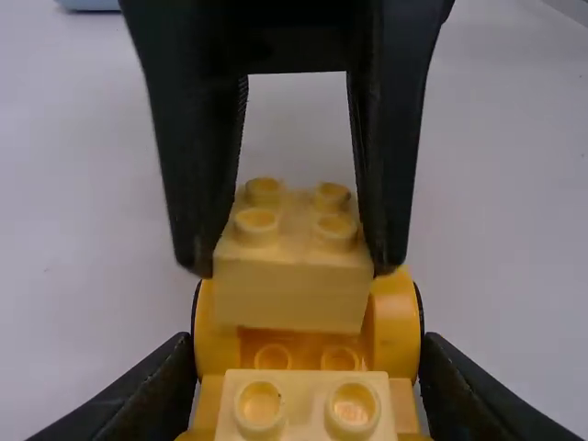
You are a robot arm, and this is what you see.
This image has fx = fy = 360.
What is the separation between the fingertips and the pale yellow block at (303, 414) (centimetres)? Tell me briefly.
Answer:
Close to 3.3 cm.
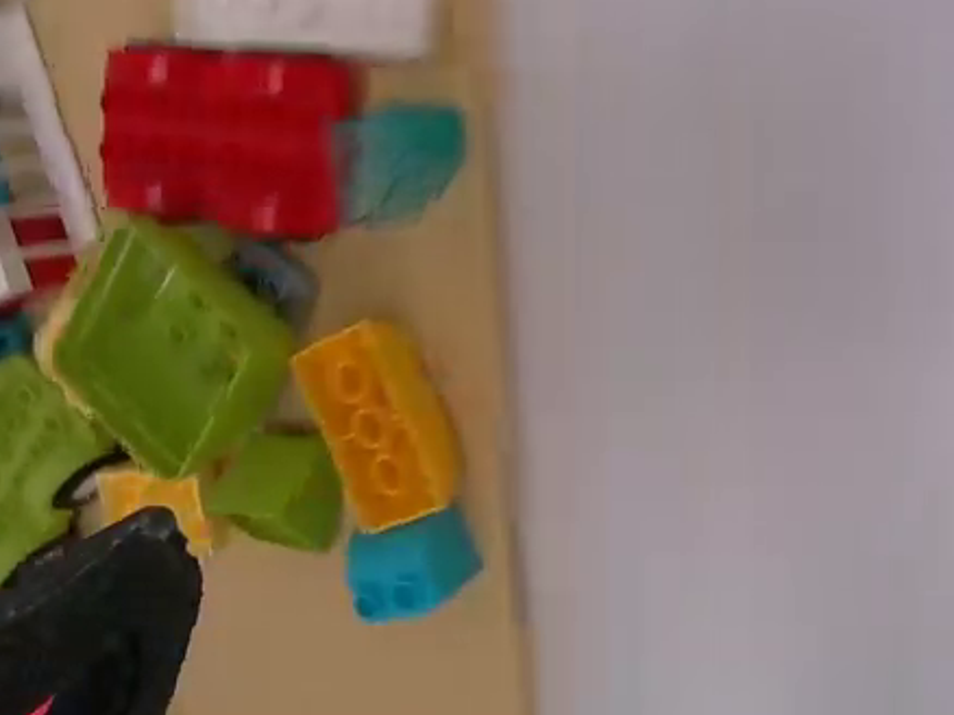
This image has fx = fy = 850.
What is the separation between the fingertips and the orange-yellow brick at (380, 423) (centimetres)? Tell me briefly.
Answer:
Close to 18.9 cm.
